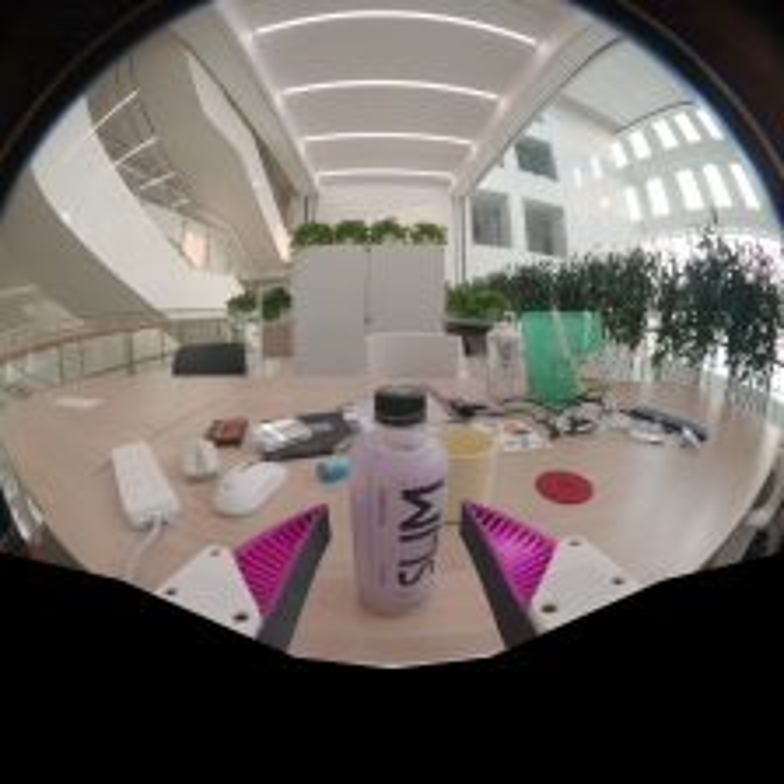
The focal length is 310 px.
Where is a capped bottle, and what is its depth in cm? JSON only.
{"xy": [407, 509], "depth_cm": 16.5}
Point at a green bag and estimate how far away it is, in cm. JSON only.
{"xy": [561, 351], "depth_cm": 75.9}
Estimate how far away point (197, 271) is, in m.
3.840
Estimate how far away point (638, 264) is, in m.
1.985
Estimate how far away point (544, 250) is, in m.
5.747
